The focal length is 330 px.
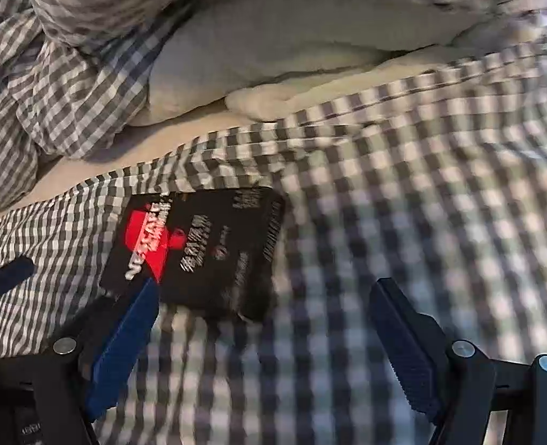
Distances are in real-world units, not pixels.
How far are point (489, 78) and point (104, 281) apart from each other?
288mm

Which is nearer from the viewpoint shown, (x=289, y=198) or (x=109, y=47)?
(x=289, y=198)

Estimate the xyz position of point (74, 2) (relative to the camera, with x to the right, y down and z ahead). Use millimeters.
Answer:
(-94, -101, 109)

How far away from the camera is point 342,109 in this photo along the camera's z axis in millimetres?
195

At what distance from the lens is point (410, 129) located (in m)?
0.178

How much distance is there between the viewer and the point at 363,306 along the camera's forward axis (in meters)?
0.163

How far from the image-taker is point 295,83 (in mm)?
221

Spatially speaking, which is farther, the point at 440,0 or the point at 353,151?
the point at 353,151

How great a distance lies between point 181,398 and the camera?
16.9 centimetres

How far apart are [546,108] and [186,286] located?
0.826ft

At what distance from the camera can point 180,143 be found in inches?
11.75

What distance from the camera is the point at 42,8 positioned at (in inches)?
5.30

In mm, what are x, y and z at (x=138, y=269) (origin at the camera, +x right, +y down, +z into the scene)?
(-86, 31, 200)

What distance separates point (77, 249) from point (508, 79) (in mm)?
376

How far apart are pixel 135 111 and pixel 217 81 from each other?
0.317ft

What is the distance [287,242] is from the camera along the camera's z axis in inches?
7.73

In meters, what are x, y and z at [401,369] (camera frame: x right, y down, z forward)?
(0.038, 0.045, 0.088)

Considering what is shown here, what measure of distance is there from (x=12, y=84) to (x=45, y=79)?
101mm

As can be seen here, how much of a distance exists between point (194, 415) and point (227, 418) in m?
0.020

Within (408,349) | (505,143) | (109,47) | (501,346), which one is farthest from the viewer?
(109,47)

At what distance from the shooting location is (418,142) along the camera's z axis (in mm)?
178

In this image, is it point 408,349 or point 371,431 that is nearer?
point 408,349

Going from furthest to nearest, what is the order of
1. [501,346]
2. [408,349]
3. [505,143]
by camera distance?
[505,143] → [501,346] → [408,349]
